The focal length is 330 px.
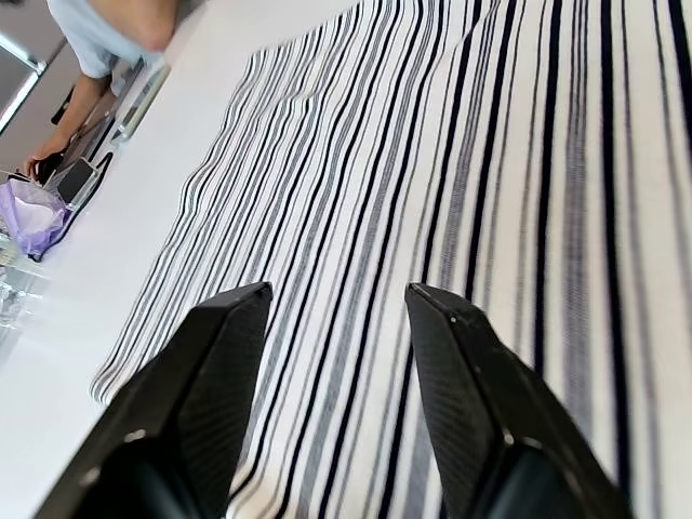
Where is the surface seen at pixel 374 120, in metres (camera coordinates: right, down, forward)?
(0.017, -0.102, 0.214)

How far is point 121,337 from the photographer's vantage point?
284 millimetres

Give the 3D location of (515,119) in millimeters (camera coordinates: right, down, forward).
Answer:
(78, -74, 155)

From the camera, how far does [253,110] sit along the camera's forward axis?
1.056 feet

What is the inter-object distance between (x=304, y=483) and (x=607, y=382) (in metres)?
0.12

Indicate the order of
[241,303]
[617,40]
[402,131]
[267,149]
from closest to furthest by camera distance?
[241,303] < [617,40] < [402,131] < [267,149]

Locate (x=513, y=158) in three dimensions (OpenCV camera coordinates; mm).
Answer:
(74, -53, 147)

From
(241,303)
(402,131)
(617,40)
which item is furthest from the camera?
(402,131)

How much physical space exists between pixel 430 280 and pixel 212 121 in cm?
33.6

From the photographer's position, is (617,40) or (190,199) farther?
(190,199)

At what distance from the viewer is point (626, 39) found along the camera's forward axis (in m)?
0.14

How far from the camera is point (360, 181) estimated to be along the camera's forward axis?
198 mm

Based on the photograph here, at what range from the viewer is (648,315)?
99 millimetres

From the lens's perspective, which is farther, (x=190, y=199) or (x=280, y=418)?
(x=190, y=199)

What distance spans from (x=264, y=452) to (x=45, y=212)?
63.0cm

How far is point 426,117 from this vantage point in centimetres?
18.9

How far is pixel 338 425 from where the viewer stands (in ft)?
0.46

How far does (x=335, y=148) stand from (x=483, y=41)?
10.5 cm

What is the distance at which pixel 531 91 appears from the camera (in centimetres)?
15.6

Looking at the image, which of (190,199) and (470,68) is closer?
(470,68)

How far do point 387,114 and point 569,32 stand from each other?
9.8 centimetres

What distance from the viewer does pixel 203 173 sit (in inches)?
12.90

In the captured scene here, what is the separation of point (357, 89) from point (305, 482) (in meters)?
0.25
